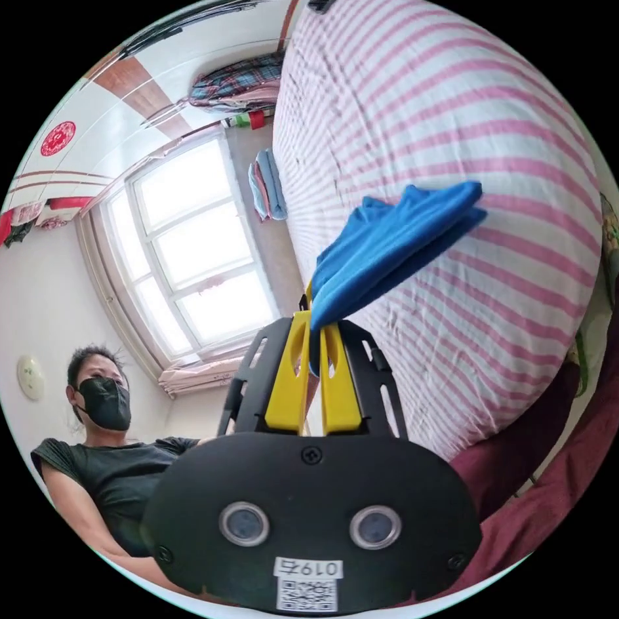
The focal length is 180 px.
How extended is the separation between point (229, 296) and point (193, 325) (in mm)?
1042

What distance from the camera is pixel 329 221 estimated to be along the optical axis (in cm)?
79.6

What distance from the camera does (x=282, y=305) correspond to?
343.1cm

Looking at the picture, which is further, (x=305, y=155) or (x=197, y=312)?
(x=197, y=312)

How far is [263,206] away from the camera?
2041 millimetres

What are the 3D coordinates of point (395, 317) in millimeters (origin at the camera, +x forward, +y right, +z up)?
(495, 248, -20)

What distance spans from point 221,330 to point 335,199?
143.54 inches

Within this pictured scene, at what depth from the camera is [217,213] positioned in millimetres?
2671

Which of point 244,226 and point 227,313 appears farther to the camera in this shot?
point 227,313

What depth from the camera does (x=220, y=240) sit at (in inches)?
114.36

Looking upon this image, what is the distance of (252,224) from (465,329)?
3.153 meters

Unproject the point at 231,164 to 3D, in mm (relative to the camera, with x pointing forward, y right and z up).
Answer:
(2228, -1230, 2278)

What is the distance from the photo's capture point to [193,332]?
3.406m

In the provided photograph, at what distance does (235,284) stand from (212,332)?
118.4cm

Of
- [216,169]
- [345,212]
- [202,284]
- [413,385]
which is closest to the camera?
[413,385]

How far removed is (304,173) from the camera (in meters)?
0.856

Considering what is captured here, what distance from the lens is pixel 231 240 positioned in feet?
9.706

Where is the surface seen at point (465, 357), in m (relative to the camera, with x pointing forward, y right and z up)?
(0.256, 0.285, -0.084)

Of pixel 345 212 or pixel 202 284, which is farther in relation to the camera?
pixel 202 284

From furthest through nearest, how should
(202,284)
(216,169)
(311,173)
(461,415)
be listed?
(202,284) → (216,169) → (311,173) → (461,415)

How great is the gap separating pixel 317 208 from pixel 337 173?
1.216ft

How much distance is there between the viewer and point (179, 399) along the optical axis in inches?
123.54

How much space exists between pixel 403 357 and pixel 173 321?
13.409 feet
